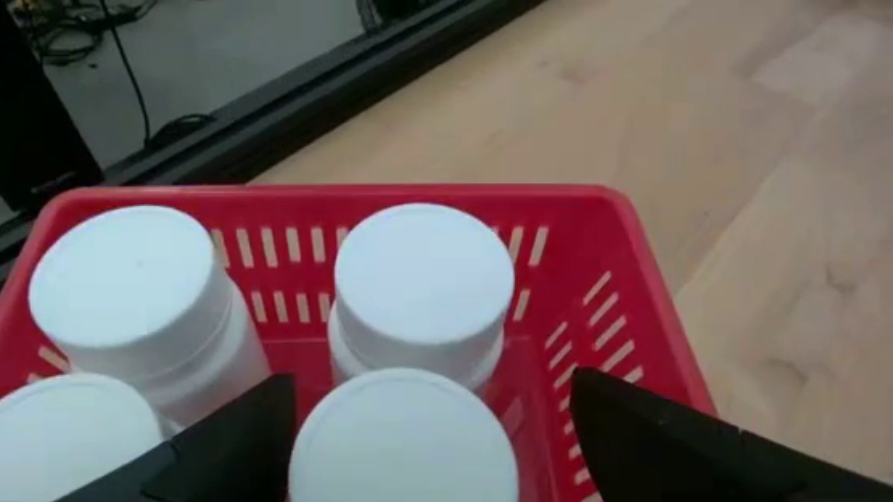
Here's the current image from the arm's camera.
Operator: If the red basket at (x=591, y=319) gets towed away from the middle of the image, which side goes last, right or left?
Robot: left
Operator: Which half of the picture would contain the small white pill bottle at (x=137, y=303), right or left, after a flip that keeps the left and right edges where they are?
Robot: left
